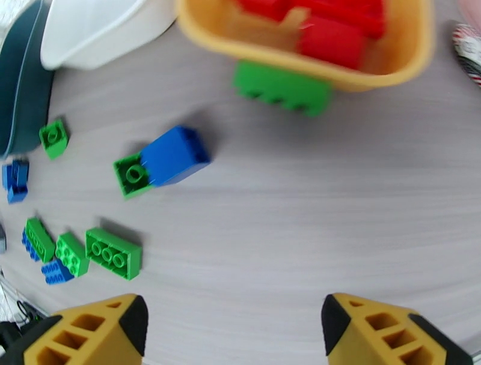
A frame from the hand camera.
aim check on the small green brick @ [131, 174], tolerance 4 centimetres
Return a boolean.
false

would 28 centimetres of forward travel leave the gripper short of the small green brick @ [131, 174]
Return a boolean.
false

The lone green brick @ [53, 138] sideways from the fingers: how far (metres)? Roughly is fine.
My estimate is 0.22 metres to the left.

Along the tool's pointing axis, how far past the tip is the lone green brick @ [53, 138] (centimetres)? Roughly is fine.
I'd say 17 centimetres.

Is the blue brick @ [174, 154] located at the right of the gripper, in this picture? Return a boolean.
false

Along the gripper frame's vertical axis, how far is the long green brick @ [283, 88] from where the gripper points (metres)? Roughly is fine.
You'd move 0.07 metres up.

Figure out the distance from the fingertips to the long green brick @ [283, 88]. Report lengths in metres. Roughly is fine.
approx 0.13 metres

